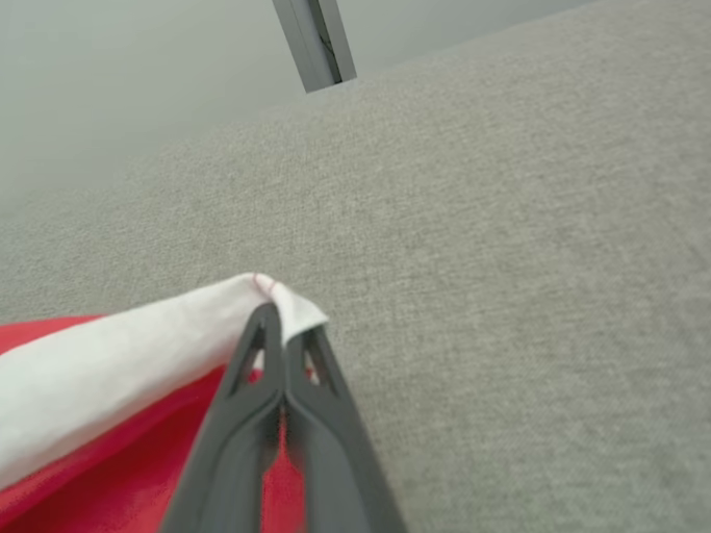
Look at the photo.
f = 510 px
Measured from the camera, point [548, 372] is 12.7 centimeters away.
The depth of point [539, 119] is 21.1 centimeters.
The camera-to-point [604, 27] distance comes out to 26.4 centimeters.
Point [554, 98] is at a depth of 22.1 centimeters.
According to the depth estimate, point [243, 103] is 62.0 centimeters from the camera.
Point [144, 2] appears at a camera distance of 54.5 centimeters.
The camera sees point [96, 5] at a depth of 54.3 centimeters.
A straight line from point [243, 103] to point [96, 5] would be 19.1 centimeters long.
